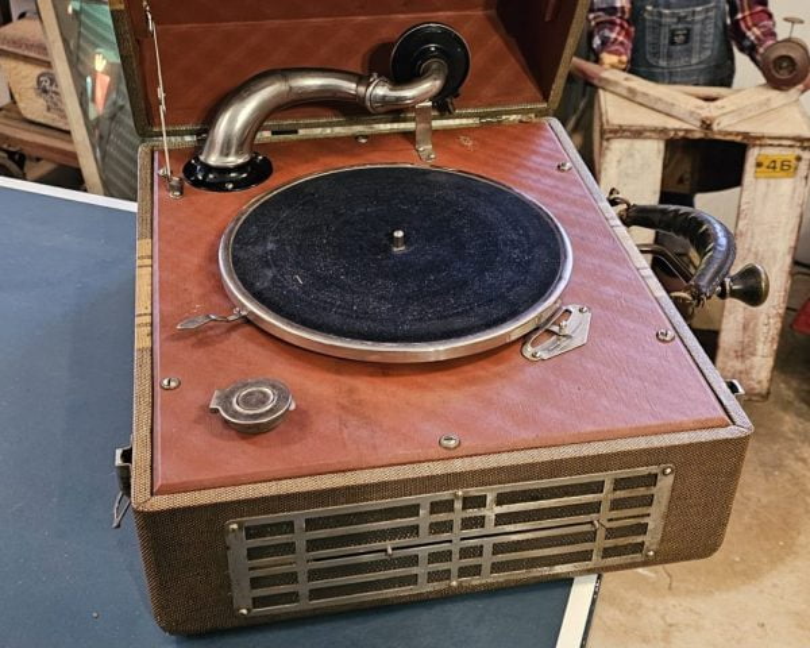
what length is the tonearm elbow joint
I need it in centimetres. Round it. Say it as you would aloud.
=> Twenty-four centimetres
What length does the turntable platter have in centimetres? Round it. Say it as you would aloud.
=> Twenty-four centimetres
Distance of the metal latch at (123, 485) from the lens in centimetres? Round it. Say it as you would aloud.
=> Eighty-eight centimetres
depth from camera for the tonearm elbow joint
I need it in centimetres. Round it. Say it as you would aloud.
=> One hundred thirteen centimetres
